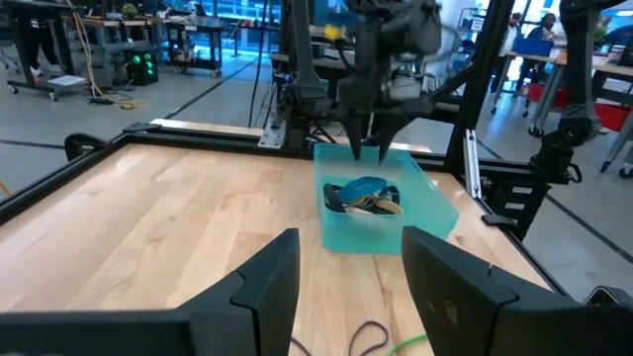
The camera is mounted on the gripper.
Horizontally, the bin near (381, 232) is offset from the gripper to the right.
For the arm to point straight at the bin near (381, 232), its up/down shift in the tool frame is 15.1 centimetres down.
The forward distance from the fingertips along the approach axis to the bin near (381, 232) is 27.5 centimetres.
